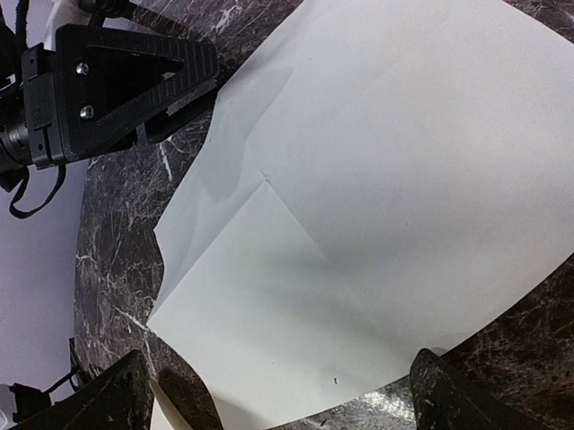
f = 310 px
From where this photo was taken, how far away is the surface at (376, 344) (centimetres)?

That's 10.8 cm.

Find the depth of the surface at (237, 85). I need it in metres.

I'd say 0.189 m.

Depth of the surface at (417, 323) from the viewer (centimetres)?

That's 9.8 cm.

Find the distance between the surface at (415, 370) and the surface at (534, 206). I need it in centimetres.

6.9 cm

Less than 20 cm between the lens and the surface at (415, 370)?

yes

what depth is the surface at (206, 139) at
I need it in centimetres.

About 20.5 cm from the camera.

